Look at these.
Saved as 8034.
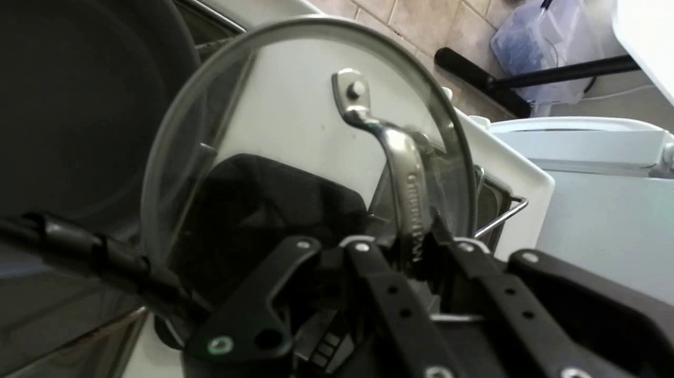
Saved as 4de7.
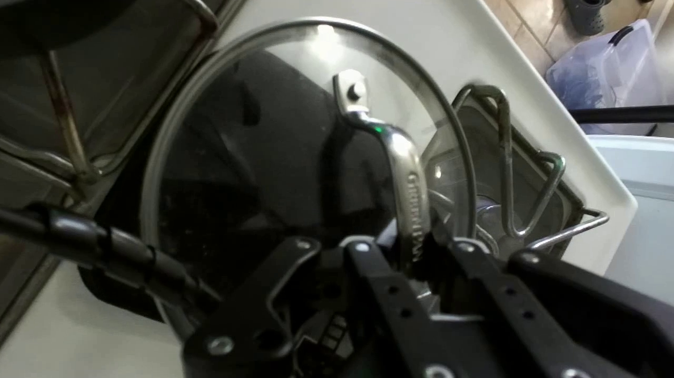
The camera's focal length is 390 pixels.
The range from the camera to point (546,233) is 40.2cm.
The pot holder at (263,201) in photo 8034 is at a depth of 33.9cm.
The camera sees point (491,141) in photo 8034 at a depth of 49.0cm.
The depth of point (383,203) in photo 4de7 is 17.4cm.
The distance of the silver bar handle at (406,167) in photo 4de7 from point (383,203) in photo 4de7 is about 3.5cm.
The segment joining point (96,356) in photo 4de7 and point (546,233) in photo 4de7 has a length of 40.2cm.
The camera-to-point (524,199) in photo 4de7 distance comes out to 36.8cm.
